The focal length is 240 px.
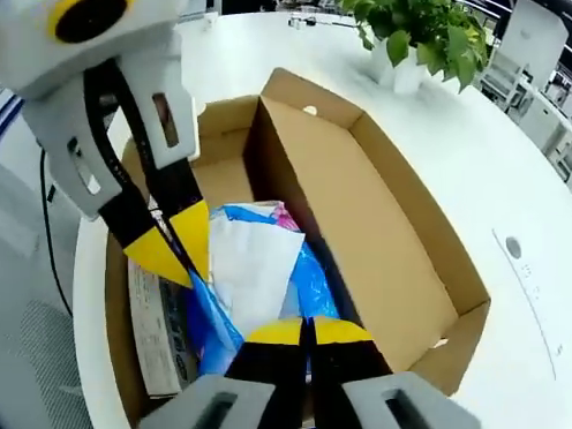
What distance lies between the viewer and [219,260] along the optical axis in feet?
0.456

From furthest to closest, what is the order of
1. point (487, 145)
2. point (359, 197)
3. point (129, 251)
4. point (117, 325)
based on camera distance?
point (487, 145) → point (359, 197) → point (117, 325) → point (129, 251)

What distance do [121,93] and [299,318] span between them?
13.6cm

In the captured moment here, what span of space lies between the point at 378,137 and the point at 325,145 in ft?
0.302

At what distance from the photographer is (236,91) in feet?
1.421

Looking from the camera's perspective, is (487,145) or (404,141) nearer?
(404,141)

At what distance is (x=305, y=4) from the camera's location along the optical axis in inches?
157.04

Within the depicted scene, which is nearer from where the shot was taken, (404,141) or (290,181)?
(290,181)

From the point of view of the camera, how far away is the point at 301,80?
0.256 meters

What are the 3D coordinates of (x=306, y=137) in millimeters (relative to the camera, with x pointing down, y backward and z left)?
(-78, -237, -20)

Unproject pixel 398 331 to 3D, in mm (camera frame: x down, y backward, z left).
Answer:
(76, -131, -71)

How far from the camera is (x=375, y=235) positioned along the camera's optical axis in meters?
0.189

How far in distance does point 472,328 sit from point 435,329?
0.108 feet

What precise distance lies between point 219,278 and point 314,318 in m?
0.060

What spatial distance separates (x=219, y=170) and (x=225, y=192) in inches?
1.51

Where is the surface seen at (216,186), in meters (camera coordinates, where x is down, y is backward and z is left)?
(-0.034, -0.287, 0.085)

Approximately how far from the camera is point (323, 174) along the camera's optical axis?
0.206m

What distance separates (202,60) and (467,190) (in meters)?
0.706

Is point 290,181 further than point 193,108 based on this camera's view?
Yes

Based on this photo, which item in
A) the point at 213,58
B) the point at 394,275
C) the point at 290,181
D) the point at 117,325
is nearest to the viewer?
the point at 117,325

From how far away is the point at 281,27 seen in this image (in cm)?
82.3

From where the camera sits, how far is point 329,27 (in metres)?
0.883

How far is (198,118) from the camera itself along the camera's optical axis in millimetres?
248
